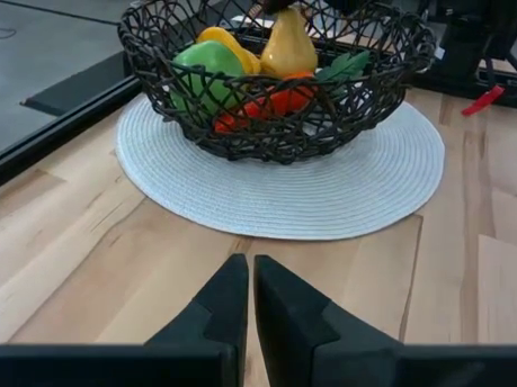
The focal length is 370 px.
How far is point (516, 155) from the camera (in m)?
0.391
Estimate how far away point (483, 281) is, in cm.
27.2
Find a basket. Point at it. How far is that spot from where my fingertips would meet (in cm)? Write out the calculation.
Where the fingertips would meet: pixel (252, 269), depth ≈ 11.0 cm
Basket: pixel (299, 135), depth ≈ 34.0 cm
Forward = object depth - fingertip depth = 34.0 - 11.0 = 23.0 cm
Right of the fingertips ≈ 6.5 cm
Down from the fingertips ≈ -8.5 cm
Distance = sqrt(forward^2 + right^2 + down^2) = sqrt(23.0^2 + 6.5^2 + (-8.5)^2) = 25.4 cm
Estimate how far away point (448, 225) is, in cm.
31.4
